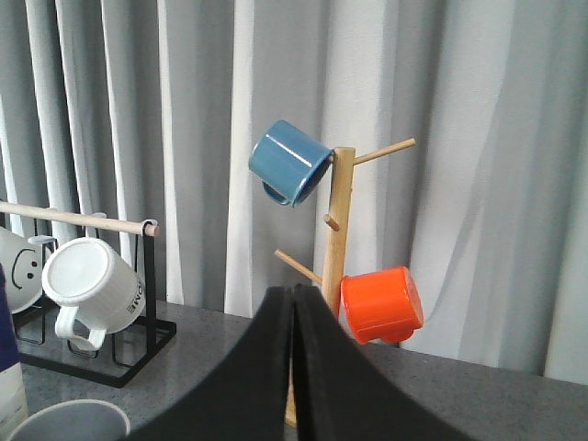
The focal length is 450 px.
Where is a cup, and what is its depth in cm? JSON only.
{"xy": [290, 163], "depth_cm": 46.0}
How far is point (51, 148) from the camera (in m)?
0.723
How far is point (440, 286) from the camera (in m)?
0.592
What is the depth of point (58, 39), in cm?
68.1
